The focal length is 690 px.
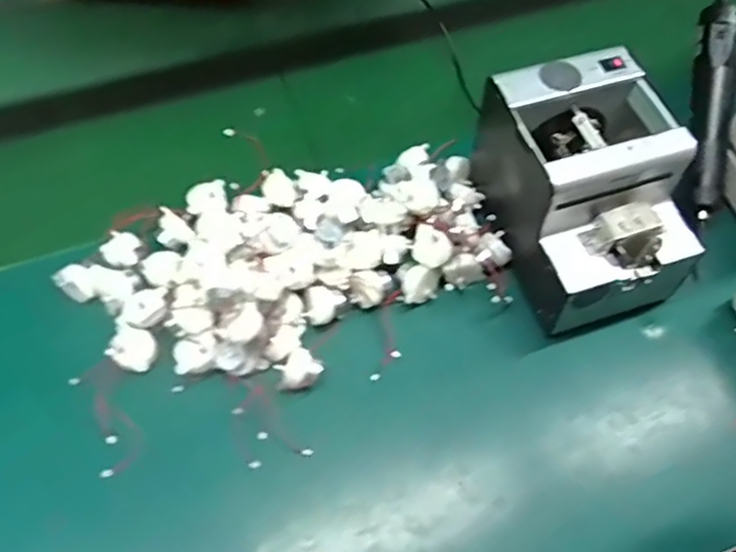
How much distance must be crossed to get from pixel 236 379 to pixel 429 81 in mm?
409

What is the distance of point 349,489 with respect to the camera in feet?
1.739

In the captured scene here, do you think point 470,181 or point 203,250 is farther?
point 470,181

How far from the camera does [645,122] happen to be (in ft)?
1.805

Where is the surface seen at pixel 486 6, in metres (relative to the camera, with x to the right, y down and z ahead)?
(0.172, -0.391, 0.980)

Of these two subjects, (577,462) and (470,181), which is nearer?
(577,462)

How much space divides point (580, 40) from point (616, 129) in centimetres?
40.0

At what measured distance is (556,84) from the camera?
542mm

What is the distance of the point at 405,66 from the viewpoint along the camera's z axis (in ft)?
2.551

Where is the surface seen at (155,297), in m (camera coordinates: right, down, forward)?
(-0.178, 0.018, 0.589)

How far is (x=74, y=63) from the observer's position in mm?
882

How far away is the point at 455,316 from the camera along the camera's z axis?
1.958 feet

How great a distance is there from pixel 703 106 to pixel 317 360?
1.329 ft

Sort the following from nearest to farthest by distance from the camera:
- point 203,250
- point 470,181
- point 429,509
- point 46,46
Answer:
point 429,509 → point 203,250 → point 470,181 → point 46,46

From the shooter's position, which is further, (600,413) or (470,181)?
(470,181)

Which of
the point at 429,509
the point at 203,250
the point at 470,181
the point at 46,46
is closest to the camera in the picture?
the point at 429,509

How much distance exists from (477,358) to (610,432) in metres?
0.123

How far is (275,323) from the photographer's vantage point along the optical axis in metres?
0.563

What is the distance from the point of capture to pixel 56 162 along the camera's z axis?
0.807 meters

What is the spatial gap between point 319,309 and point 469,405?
149mm

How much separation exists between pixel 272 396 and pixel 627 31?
0.687 metres

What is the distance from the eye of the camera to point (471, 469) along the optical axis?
1.769 feet

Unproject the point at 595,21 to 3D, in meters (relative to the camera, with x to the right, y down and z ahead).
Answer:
(0.305, -0.342, 0.901)
